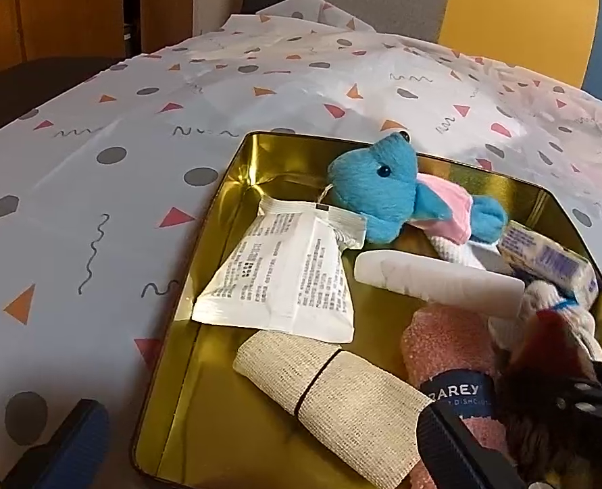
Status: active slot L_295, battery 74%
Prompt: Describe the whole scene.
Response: A shiny metallic tray sits on a white cover printed with triangles, ovals and squiggles. It holds a plush animal, a white packet with printed text, a rolled beige cloth with a dark band, a rolled pink cloth with a dark label and several other small items. Dark gripper fingers show at the bottom edge of the view.

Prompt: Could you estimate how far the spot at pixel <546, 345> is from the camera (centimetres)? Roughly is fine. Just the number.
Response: 18

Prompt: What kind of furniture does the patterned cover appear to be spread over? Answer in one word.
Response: Table

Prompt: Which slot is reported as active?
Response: Slot L_295

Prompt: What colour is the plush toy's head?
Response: The plush toy's head is blue.

